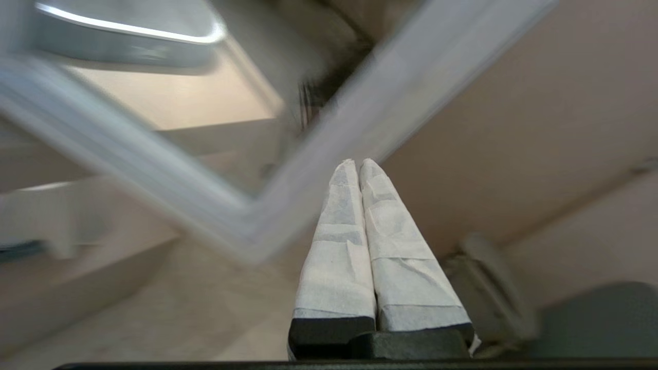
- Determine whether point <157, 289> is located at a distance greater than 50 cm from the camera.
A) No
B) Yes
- B
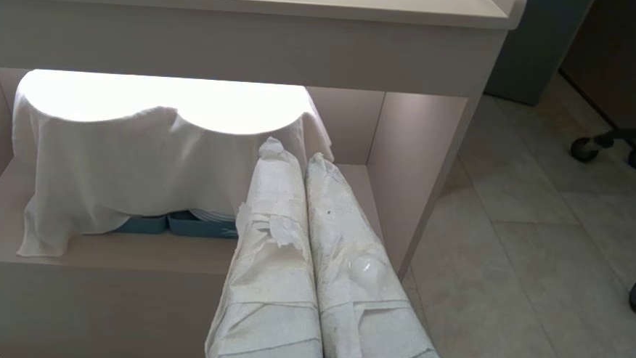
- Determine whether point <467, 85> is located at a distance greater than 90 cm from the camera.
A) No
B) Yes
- A
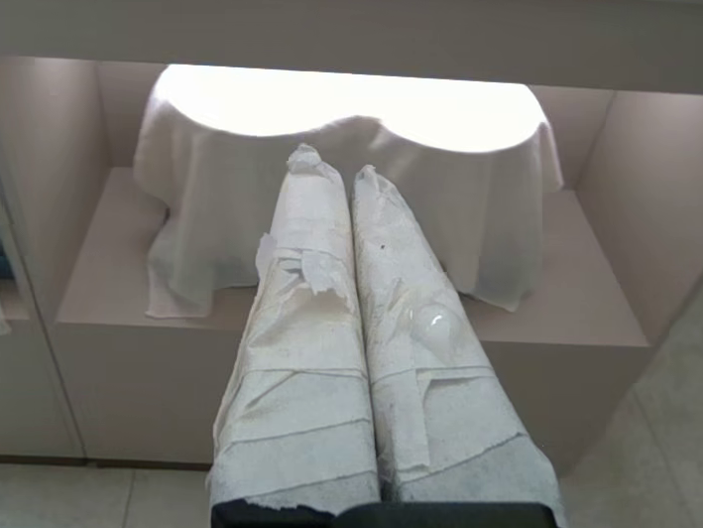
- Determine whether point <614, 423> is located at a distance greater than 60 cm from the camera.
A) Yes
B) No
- A
